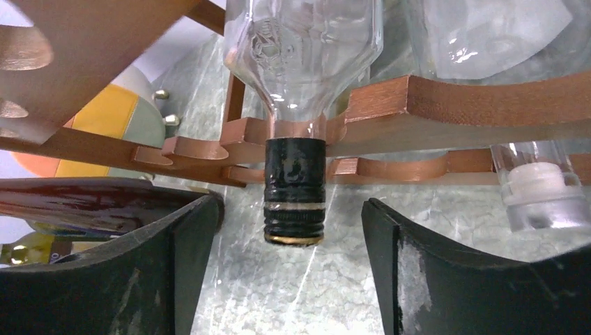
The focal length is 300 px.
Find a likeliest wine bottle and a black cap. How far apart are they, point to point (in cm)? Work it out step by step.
Likeliest wine bottle: at (99, 205), depth ≈ 33.9 cm
Black cap: at (296, 155), depth ≈ 13.2 cm
Offset across the image ≈ 23.2 cm
Depth offset = 33.9 - 13.2 = 20.7 cm
Distance = √(offset across the image² + depth offset²) = √(23.2² + 20.7²) = 31.1 cm
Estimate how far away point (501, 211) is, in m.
0.203
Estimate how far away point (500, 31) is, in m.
0.166
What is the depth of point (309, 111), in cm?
13.5
